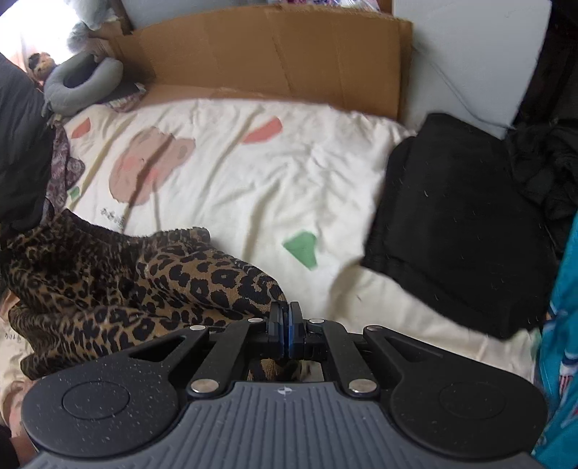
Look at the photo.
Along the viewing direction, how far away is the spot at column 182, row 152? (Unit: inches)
18.0 in
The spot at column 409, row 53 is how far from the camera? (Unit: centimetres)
28.7 cm
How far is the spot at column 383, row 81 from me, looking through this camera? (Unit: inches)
13.9 in
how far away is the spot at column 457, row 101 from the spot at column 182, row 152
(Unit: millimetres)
492 mm
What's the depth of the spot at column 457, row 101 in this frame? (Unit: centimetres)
32.2 cm
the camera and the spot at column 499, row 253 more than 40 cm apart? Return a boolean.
false
